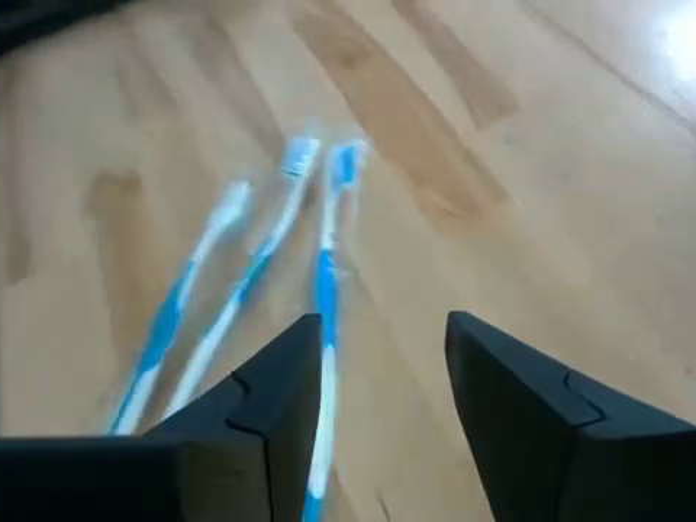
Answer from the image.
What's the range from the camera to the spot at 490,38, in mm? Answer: Approximately 296 mm.
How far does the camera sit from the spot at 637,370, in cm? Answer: Approximately 18.7 cm.
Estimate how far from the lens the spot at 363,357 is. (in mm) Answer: Approximately 207 mm.
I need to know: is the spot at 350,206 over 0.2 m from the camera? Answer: Yes.
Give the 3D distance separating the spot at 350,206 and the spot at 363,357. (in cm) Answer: Approximately 8.2 cm.
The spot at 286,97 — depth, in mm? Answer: Approximately 298 mm.
